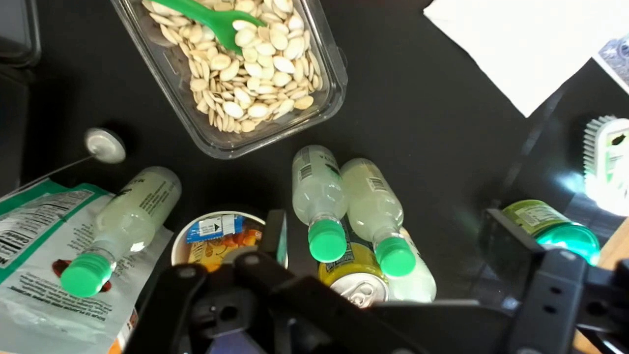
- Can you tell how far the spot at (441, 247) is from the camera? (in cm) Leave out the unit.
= 45.7
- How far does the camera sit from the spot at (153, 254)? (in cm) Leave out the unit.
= 37.2
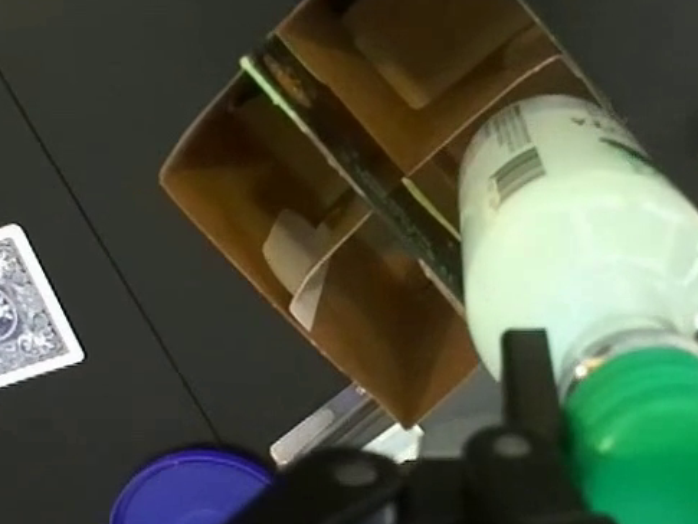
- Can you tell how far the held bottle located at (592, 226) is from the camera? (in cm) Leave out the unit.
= 19.4
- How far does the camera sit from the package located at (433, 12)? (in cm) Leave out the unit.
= 39.8
